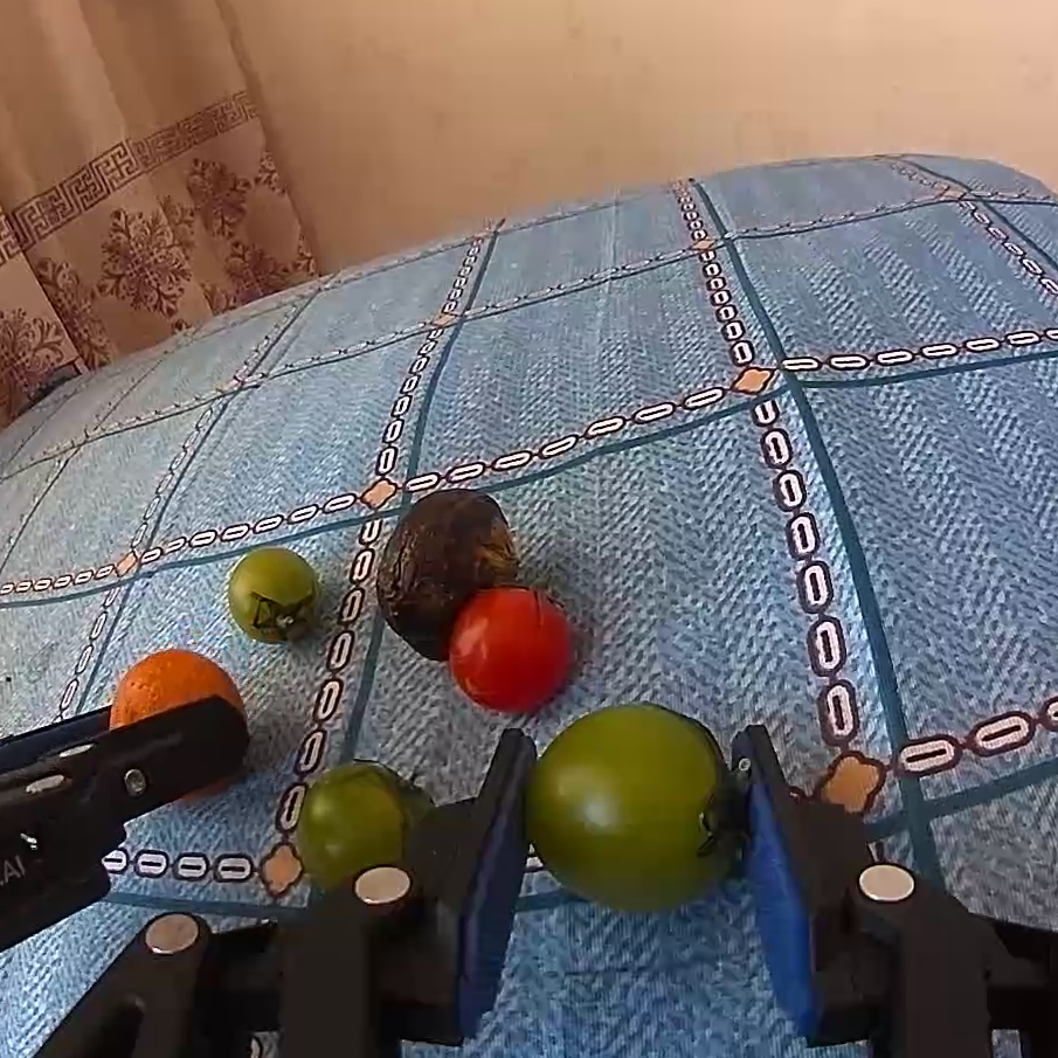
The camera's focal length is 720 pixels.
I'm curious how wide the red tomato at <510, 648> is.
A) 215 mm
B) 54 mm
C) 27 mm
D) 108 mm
C
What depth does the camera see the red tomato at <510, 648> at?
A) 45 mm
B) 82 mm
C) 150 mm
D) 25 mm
C
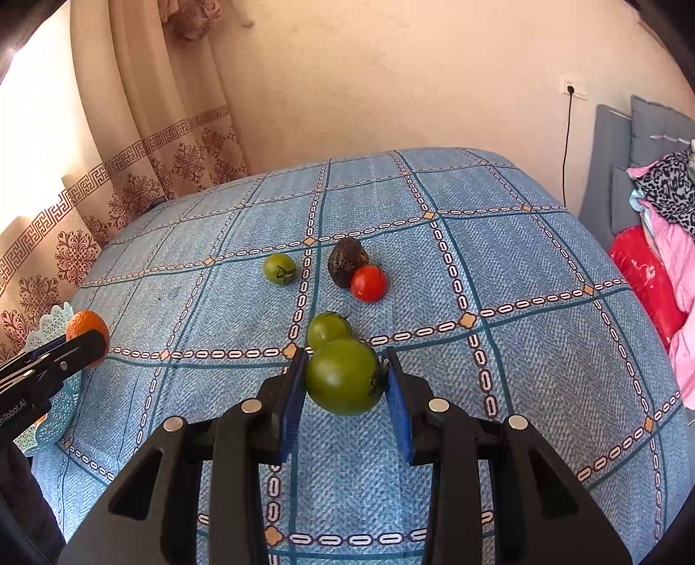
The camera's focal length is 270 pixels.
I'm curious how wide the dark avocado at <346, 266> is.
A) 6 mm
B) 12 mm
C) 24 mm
C
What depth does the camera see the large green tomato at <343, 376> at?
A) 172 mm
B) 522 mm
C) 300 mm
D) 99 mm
D
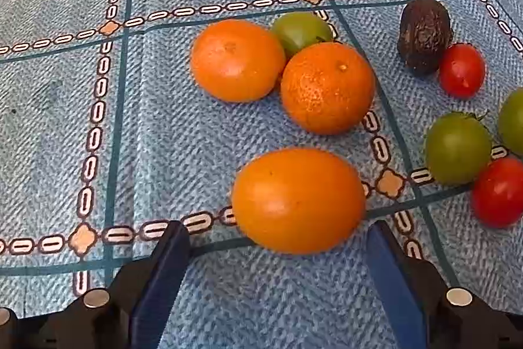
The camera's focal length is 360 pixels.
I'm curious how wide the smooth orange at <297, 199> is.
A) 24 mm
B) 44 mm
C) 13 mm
B
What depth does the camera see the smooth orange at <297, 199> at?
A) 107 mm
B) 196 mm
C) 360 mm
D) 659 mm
A
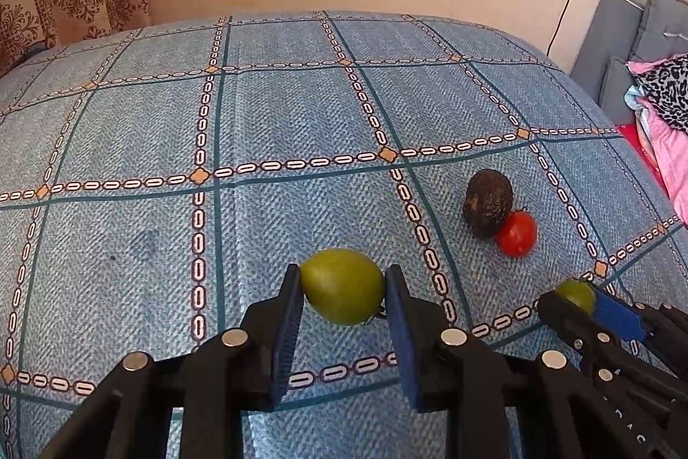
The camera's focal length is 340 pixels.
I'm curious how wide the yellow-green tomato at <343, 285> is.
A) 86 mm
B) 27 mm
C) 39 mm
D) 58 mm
B
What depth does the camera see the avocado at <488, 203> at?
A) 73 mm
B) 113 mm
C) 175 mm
C
